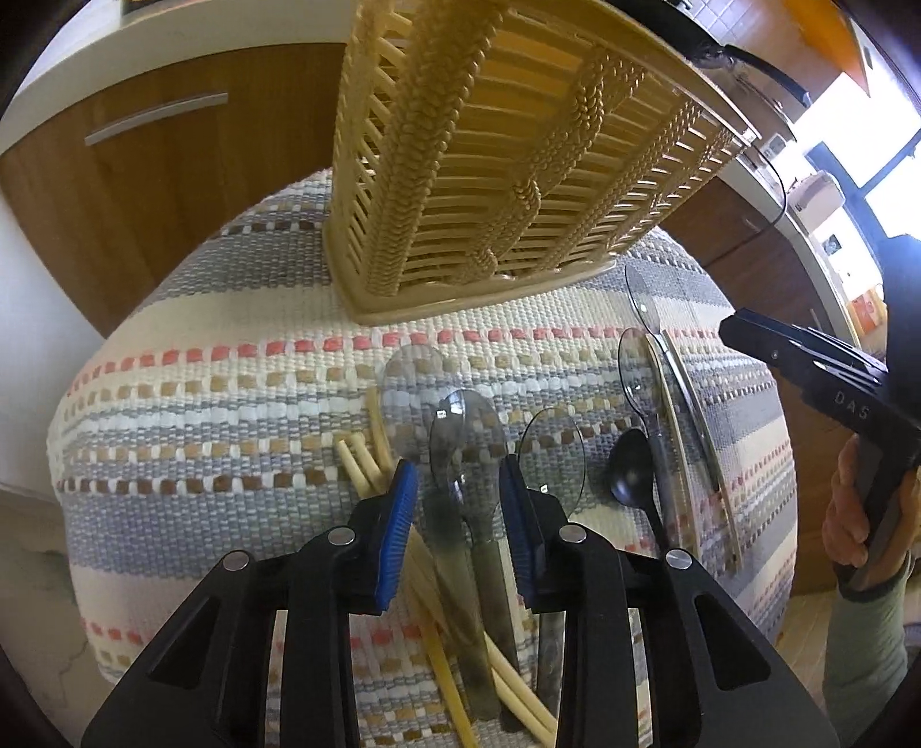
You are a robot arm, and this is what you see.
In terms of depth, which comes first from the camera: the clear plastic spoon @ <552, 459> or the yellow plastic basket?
The yellow plastic basket.
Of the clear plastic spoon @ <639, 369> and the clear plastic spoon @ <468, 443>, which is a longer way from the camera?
The clear plastic spoon @ <639, 369>.
